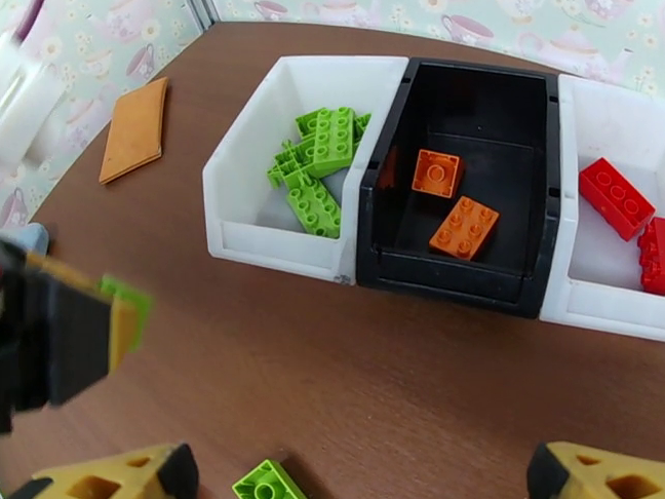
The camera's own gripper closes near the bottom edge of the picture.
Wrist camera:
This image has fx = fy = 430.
Input: Determine the displacement, expressed in the gripper frame, that brings the fingertips to the green lego at (266,492). Round it.
Output: left: 7 cm, down: 15 cm and forward: 8 cm
Input: how far till the fingertips are even with the black bin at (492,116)
Round it.
Output: roughly 29 cm
Input: How much reach is still needed along the approach axis to get level with the red studded plastic brick at (612,194)? Round it.
Output: roughly 22 cm
Input: To center the black bin on the gripper's axis, what sideways and vertical motion is required? Round it.
Output: right: 10 cm and up: 4 cm
Input: Which way should I jog the tool to line it up with the red studded plastic brick at (612,194), left or right?
Output: right
